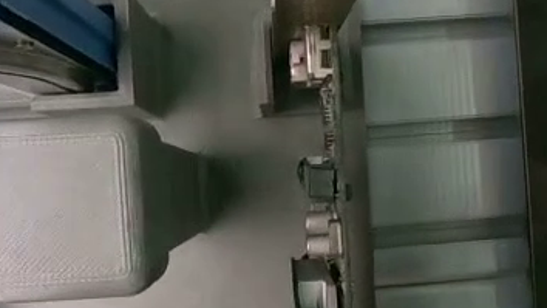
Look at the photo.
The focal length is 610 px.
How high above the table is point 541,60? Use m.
Its height is 0.016m.

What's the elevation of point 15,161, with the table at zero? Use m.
Its height is 0.143m.

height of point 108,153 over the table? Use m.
It's 0.143m up.

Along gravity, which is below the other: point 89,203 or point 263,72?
Point 263,72 is lower.

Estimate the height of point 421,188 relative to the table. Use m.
Its height is 0.000m.

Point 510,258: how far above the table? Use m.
Its height is 0.000m.

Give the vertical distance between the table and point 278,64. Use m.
It's 0.034m up.

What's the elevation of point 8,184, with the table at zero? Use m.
It's 0.143m up.

